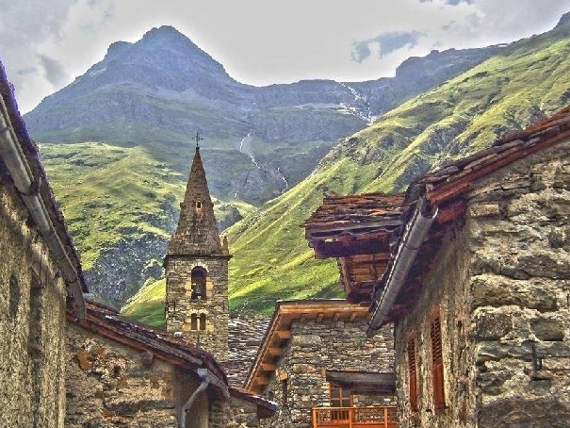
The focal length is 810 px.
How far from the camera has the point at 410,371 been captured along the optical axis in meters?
12.5

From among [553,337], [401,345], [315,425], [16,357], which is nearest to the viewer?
[553,337]

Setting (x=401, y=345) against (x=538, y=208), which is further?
(x=401, y=345)

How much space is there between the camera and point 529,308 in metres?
7.42

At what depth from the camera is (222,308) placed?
42.5 m

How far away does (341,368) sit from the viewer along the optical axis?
22.7m

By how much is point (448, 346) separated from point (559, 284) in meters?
1.73

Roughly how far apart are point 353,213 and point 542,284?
4.48 m

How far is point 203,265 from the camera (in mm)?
43236

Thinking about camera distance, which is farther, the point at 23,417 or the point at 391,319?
the point at 391,319

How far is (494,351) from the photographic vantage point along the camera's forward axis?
7.34m

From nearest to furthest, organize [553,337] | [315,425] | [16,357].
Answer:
[553,337] → [16,357] → [315,425]

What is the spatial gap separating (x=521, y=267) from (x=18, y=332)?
530 centimetres

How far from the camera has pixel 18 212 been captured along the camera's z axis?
826 cm

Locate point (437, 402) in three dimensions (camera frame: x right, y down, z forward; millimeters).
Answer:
(1833, 2258, 9752)

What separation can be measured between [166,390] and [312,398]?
31.9 ft

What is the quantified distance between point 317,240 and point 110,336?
4.16 m

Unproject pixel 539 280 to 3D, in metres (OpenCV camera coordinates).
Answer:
(2.35, 0.61, 7.50)

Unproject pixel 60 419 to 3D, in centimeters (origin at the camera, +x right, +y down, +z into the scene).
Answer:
(-347, 317, 1244)

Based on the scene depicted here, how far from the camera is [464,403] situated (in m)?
8.05

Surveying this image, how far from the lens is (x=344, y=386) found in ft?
73.8

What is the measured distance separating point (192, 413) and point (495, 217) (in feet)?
31.1
